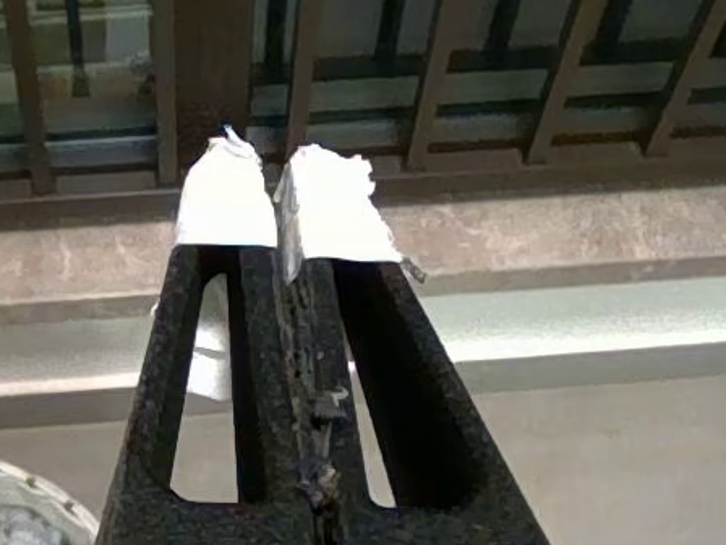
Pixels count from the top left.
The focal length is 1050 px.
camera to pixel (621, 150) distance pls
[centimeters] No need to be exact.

The depth is 117 cm.

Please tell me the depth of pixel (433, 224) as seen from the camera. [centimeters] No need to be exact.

Close to 114 cm.

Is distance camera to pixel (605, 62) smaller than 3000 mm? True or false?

true

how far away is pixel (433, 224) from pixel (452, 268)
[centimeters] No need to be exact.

Approximately 5 cm.

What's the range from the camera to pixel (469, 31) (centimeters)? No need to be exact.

About 112 cm.

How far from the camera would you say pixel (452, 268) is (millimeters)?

1119 mm.

